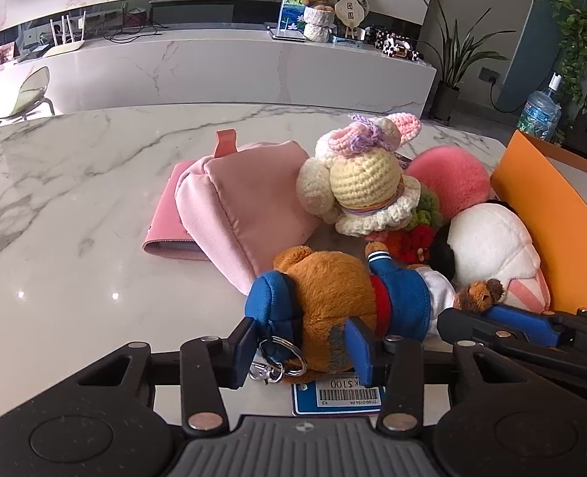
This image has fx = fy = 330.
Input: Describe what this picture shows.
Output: A black gripper reaches toward a pile of plush toys and soft pink items on a marble-patterned table, with an orange box to the right and a counter with plants and other items behind.
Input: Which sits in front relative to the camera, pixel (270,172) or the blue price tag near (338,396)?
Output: The nearer to the camera, of pixel (270,172) and the blue price tag near (338,396), is the blue price tag near (338,396).
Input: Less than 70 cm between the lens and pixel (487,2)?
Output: Nope
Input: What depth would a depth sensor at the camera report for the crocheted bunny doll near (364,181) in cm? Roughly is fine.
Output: Judging by eye, the crocheted bunny doll near (364,181) is 20 cm from the camera.
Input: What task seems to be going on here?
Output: Picking up a plush toy
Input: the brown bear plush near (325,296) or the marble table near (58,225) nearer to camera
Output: The brown bear plush near (325,296) and the marble table near (58,225) differ in depth, and the closer of them is the brown bear plush.
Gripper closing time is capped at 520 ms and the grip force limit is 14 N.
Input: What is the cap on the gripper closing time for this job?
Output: The gripper closing time is capped at 520 ms.
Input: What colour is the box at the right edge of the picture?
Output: The box is orange.
